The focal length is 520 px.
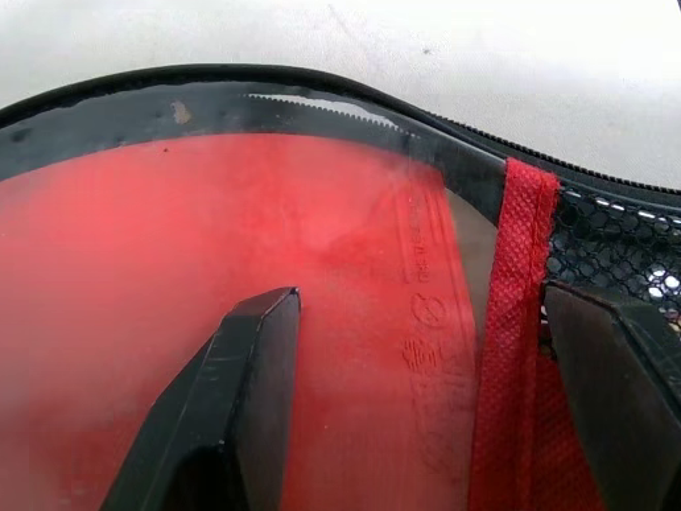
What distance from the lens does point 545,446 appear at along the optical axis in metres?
0.095

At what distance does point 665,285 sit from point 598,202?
2.2 centimetres

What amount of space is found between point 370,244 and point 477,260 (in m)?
0.023

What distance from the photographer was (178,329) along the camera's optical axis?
0.355 feet

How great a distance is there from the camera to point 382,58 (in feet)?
0.500

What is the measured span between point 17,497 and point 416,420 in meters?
0.073

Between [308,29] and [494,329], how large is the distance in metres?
0.106

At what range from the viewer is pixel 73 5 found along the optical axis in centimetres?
15.9

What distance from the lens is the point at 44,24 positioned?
0.155m

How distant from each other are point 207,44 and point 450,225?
0.093m

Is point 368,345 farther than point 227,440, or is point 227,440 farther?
point 368,345

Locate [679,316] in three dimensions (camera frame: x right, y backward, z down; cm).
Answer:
(6.9, -10.1, 1.2)

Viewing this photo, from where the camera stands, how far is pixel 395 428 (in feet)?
0.325

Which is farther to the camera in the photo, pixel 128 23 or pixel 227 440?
pixel 128 23

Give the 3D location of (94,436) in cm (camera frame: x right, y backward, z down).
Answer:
(-4.5, -9.8, 3.3)

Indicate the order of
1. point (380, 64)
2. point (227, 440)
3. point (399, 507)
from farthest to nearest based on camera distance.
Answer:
1. point (380, 64)
2. point (399, 507)
3. point (227, 440)

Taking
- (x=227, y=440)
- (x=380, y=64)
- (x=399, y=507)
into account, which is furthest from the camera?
(x=380, y=64)

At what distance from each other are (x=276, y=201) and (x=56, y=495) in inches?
2.77

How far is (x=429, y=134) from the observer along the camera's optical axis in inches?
4.79

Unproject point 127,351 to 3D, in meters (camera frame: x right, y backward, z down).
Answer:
(-0.042, -0.106, 0.019)

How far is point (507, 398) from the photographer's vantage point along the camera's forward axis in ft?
0.325

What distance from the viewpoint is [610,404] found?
2.91 inches

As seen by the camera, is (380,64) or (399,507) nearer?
(399,507)
